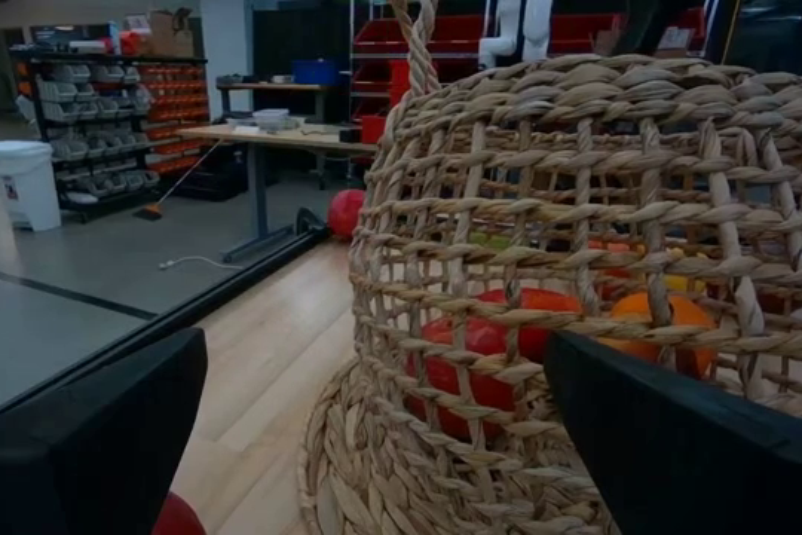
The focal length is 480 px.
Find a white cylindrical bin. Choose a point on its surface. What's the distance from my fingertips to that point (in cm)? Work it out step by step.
Where the fingertips would meet: at (387, 355), depth ≈ 11.0 cm
White cylindrical bin: at (20, 158), depth ≈ 284.5 cm
Forward = object depth - fingertip depth = 284.5 - 11.0 = 273.5 cm
Right of the fingertips ≈ -193.8 cm
Down from the fingertips ≈ -69.3 cm
Total distance = sqrt(forward^2 + right^2 + down^2) = sqrt(273.5^2 + (-193.8)^2 + (-69.3)^2) = 342.3 cm
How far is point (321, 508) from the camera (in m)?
0.259
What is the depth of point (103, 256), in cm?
274.1
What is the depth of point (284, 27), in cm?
386.4
